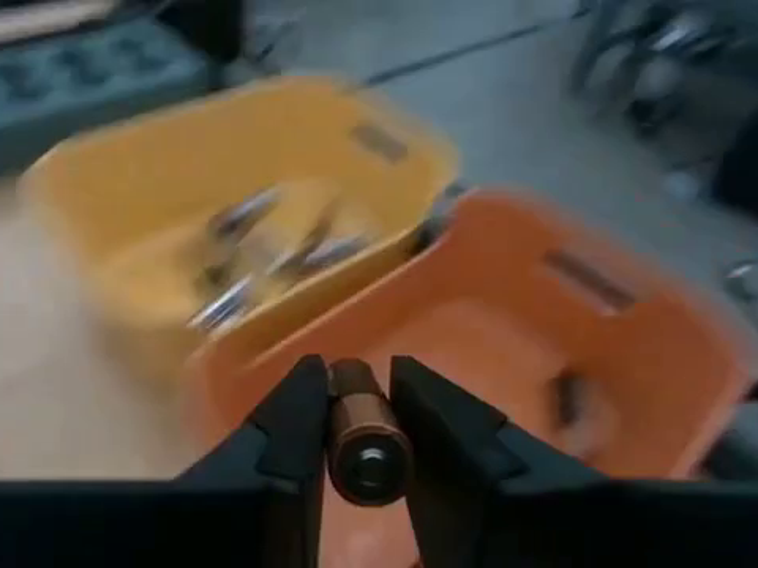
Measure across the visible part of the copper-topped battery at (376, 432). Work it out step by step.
Physical size ≈ 1.1 cm
Edges: (330, 432), (403, 432)
Apparent size = 403 - 330 = 73 px
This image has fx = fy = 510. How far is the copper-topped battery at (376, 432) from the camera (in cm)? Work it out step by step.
Depth = focal length · physical size / apparent size = 510 · 1.1 / 73 = 7.7 cm
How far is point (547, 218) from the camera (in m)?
0.253
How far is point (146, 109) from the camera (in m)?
0.410
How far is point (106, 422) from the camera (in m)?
0.249
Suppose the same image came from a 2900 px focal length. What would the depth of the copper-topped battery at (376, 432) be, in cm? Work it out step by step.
Depth = focal length · physical size / apparent size = 2900 · 1.1 / 73 = 43.7 cm
